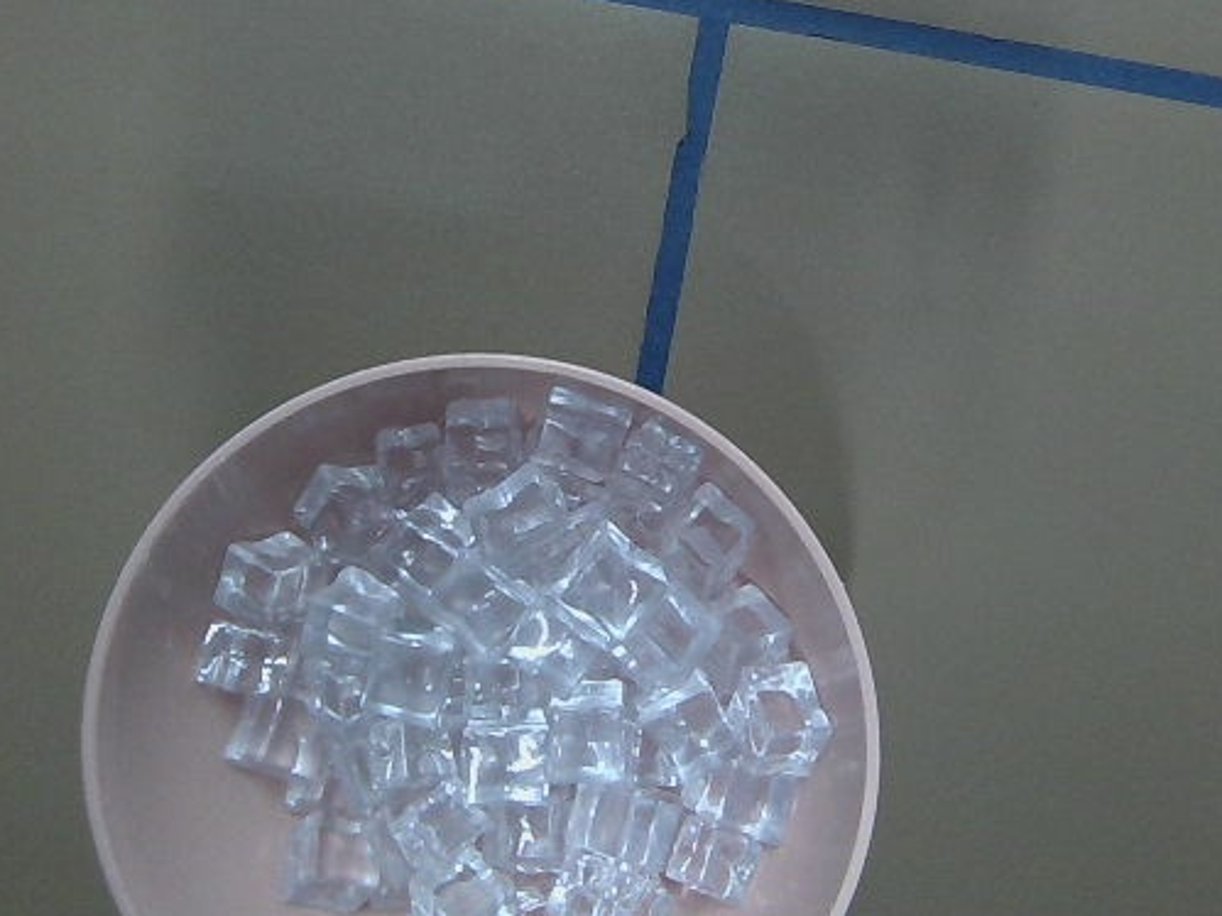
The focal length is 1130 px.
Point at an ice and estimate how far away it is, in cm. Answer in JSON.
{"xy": [716, 860], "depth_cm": 33.1}
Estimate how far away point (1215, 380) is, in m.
0.378
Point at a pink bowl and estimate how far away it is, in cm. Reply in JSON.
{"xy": [187, 829], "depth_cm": 31.9}
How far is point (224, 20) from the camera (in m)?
0.377
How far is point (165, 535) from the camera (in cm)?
28.9
